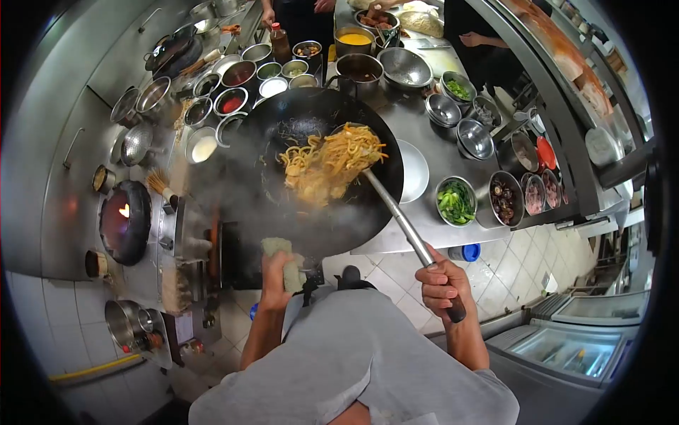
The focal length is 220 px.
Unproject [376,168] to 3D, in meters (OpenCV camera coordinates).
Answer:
(0.122, -0.087, 0.564)

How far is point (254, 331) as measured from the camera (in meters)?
0.366

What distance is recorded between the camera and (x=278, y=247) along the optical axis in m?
0.425

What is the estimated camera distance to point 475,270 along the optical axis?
1.408 metres

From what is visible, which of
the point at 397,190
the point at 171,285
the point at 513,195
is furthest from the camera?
the point at 171,285

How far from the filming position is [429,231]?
2.155 feet

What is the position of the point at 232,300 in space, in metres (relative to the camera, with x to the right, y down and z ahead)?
(-0.709, 0.716, 1.355)

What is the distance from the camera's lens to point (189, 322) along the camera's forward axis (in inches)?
39.42

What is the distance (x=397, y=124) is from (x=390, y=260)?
94.3 cm

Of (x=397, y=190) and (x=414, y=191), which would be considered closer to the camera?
(x=397, y=190)

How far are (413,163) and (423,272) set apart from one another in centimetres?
46.3

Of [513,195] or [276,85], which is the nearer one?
[513,195]

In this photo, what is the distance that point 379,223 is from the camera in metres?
0.501

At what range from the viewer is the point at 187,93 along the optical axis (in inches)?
41.22

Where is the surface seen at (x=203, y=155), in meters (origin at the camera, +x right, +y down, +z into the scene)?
(-0.522, -0.192, 0.769)

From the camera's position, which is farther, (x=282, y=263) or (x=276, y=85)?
(x=276, y=85)

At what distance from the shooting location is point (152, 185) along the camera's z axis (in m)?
0.738

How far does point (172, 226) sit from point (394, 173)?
0.857 m

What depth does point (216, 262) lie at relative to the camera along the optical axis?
123.0 cm

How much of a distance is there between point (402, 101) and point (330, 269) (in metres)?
1.064

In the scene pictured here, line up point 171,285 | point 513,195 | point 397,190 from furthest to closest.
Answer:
1. point 171,285
2. point 513,195
3. point 397,190

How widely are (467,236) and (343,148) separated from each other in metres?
0.517

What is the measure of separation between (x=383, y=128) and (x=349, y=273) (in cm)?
106.5
